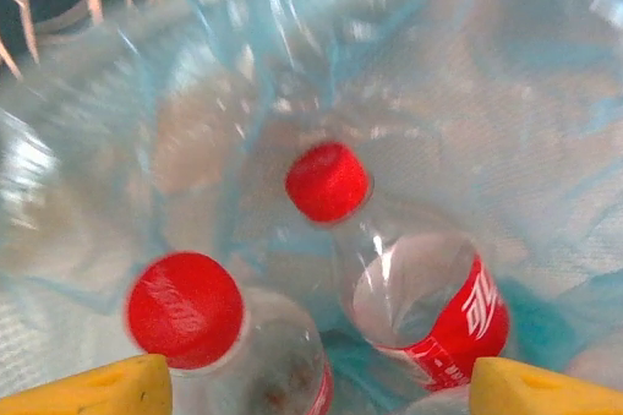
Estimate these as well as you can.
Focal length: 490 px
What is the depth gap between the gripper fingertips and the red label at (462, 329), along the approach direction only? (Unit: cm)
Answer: Approximately 9.5 centimetres
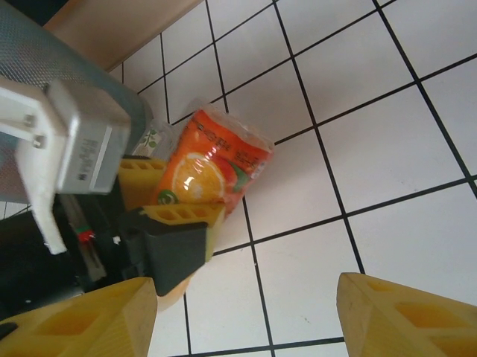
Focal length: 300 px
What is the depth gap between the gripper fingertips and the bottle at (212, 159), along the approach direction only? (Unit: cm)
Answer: Approximately 10.0 centimetres
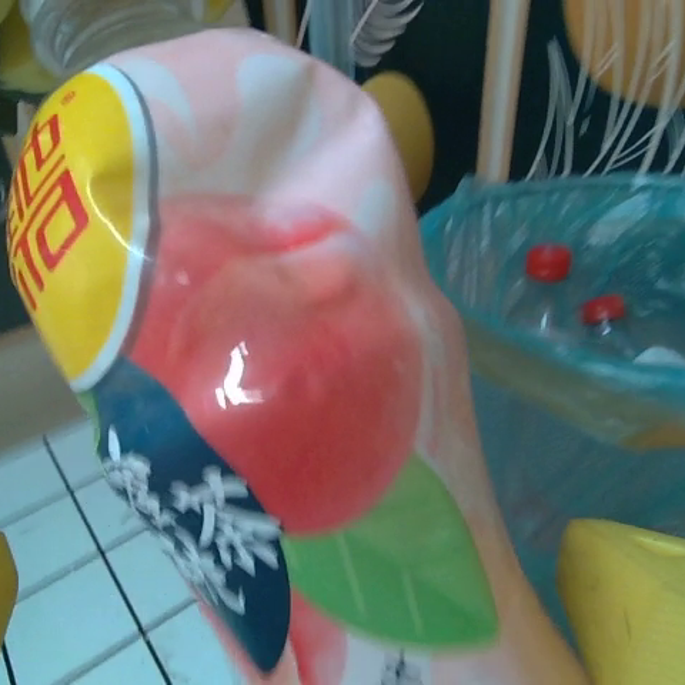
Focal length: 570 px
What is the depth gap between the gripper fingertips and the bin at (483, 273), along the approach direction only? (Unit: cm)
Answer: Approximately 34.7 centimetres
